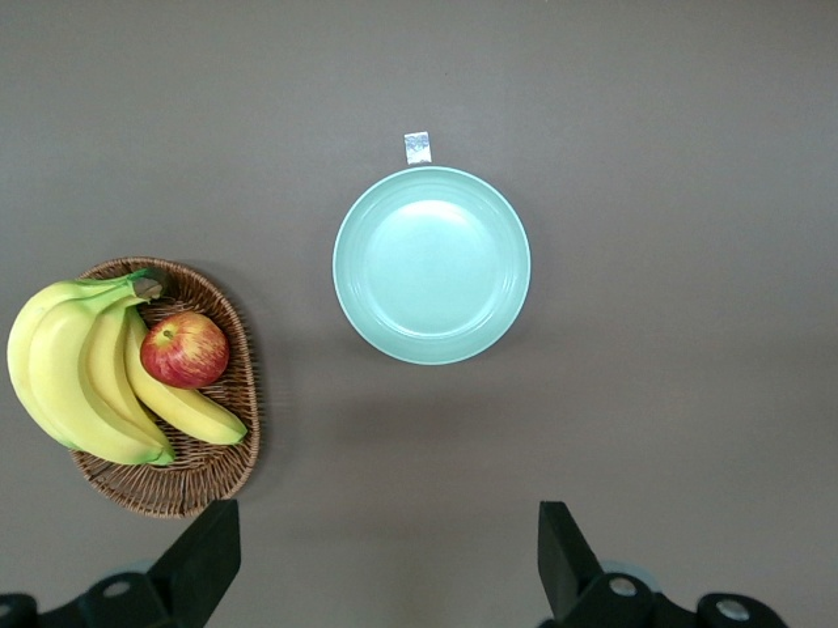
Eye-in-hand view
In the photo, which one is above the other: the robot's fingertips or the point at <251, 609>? The robot's fingertips.
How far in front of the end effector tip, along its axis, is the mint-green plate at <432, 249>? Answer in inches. About 14.6 inches.
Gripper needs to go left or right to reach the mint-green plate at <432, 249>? Right.
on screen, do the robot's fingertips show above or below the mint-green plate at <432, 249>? Below.
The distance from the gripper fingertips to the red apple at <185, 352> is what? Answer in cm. About 38.3 centimeters.
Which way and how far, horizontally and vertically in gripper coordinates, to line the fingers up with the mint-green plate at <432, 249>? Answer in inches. Right by 0.8 inches, up by 4.1 inches.
